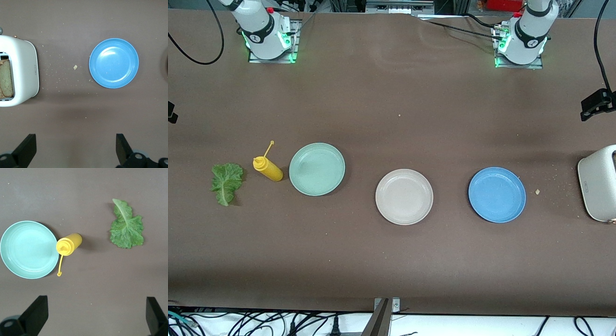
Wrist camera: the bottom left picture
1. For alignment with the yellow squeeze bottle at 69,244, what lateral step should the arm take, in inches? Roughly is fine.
3 inches left
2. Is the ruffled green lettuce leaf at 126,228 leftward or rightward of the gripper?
right
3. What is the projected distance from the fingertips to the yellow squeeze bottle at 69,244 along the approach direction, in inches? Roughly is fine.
about 10 inches
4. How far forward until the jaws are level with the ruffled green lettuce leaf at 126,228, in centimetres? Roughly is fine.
about 39 centimetres
